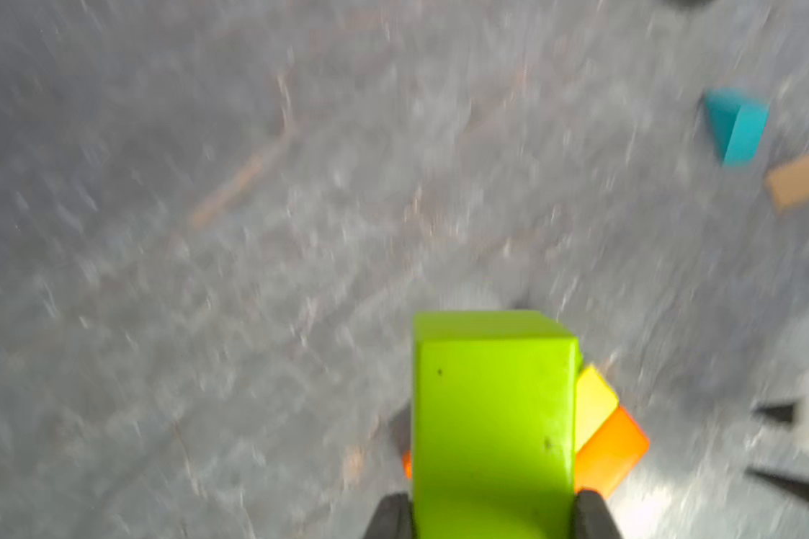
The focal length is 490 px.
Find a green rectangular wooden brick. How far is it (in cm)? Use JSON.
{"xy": [496, 363], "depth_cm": 8.1}
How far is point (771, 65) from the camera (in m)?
0.414
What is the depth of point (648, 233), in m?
0.359
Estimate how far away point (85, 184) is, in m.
0.286
